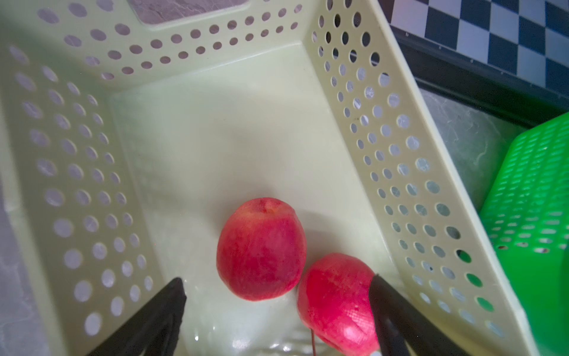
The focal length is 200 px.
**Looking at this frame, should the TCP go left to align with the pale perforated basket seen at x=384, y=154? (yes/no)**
no

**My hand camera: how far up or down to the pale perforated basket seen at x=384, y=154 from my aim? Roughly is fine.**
In the gripper frame, the vertical correction needed to align with the pale perforated basket seen at x=384, y=154 is 0.03 metres up.

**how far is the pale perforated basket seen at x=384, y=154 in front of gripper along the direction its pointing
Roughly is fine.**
For the fingertips to be even with the pale perforated basket seen at x=384, y=154, the arm must advance 0.08 metres.

